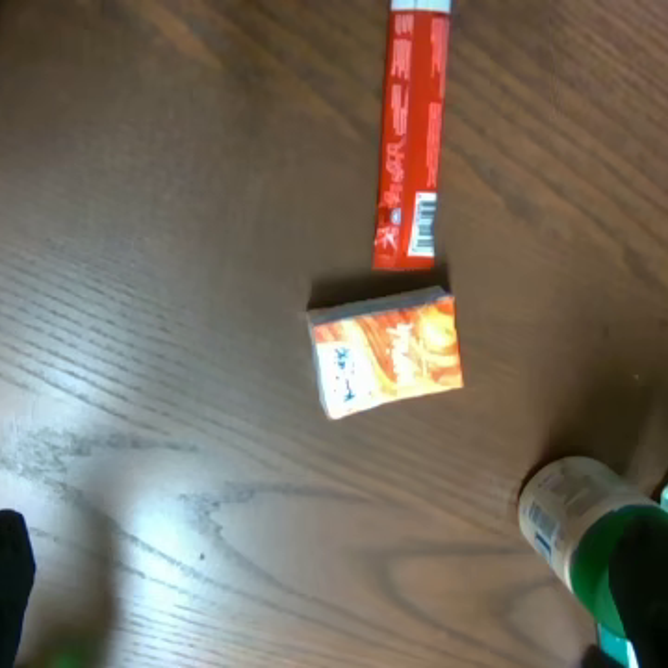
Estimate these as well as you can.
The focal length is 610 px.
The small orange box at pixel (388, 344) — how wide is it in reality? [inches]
~2.8 in
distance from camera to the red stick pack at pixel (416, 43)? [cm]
~28.4 cm
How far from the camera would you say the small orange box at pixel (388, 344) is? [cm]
~29.7 cm
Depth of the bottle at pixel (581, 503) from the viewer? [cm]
~32.4 cm
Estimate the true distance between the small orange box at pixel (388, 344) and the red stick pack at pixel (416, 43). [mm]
~144 mm
